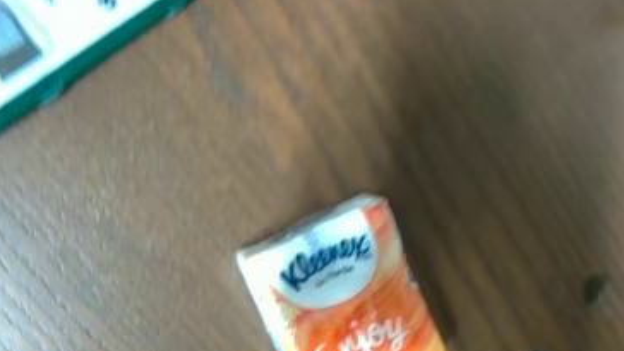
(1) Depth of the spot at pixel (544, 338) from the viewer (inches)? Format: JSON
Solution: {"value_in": 9.1}
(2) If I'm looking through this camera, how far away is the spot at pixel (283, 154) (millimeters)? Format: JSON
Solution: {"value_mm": 206}
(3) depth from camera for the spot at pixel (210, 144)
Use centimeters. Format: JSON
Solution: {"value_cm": 19.9}
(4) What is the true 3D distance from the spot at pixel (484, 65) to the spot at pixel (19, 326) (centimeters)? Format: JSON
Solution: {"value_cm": 19.6}
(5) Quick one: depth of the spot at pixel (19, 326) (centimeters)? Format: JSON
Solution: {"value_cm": 17.8}
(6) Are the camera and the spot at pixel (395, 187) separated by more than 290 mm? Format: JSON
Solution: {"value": false}
